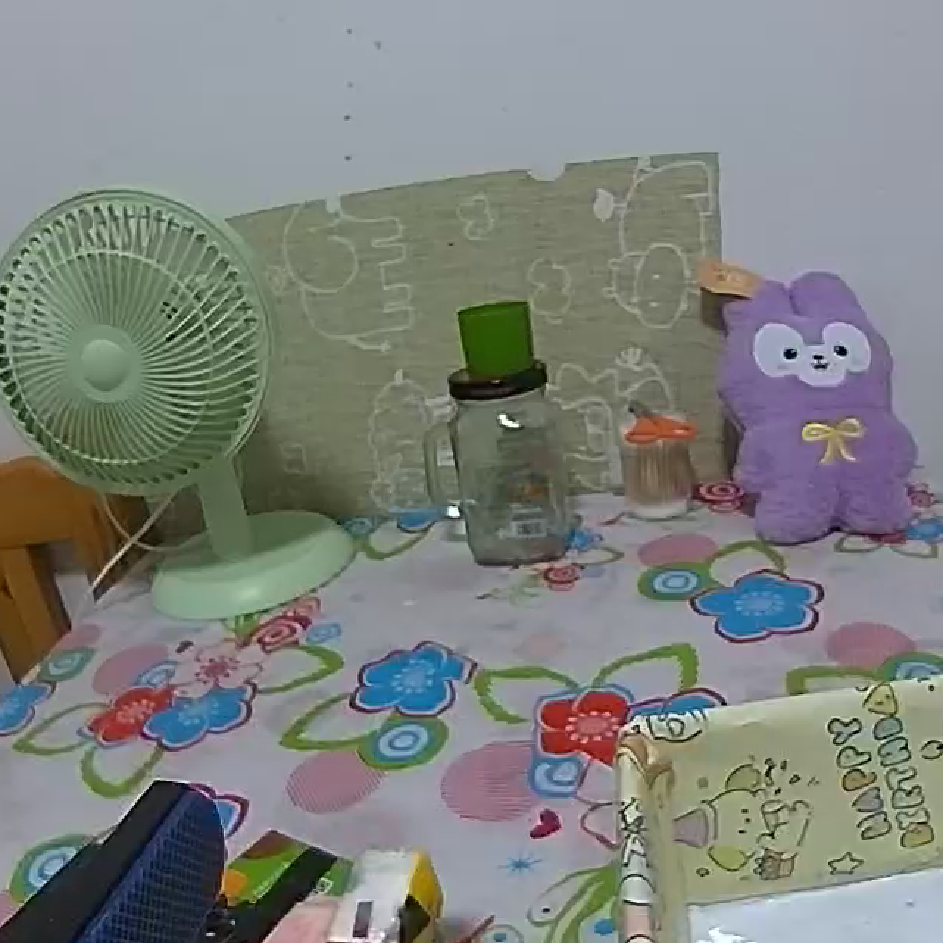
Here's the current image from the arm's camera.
**hey which is further back, the green fan or the purple plush rabbit**
The purple plush rabbit.

**will need to grip the purple plush rabbit, how wide is it
A rough figure will do.**
12 cm.

